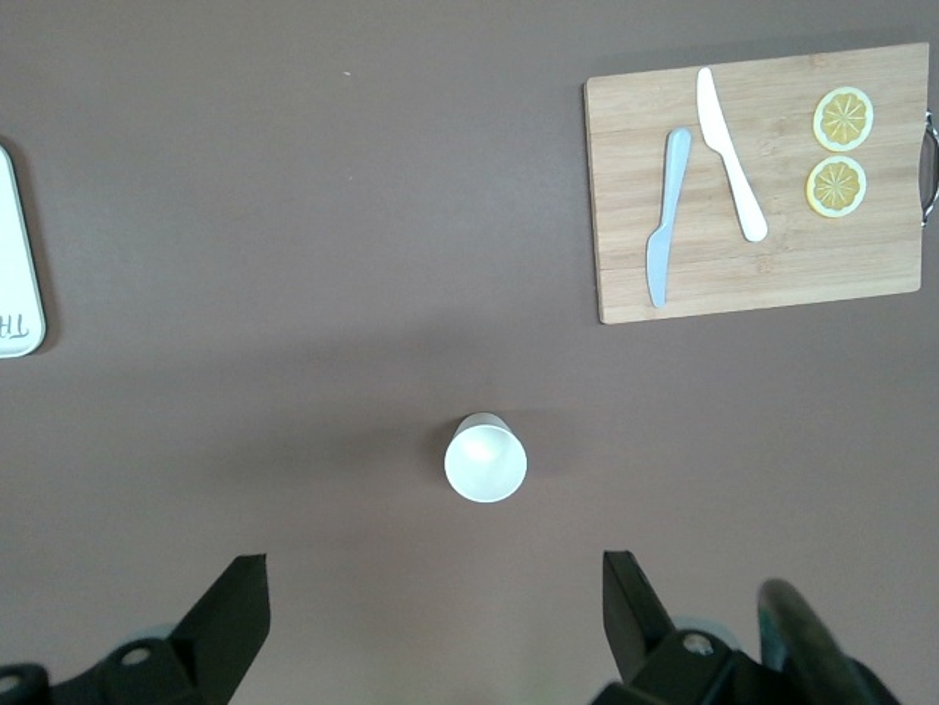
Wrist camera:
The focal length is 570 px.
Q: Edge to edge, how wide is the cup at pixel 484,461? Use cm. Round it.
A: Probably around 8 centimetres.
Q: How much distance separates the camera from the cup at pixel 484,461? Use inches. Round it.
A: 22 inches or so.
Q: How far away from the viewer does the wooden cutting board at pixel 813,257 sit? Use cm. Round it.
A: I'd say 58 centimetres.
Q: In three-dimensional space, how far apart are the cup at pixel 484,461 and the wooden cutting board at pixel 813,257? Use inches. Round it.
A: The distance is about 16 inches.
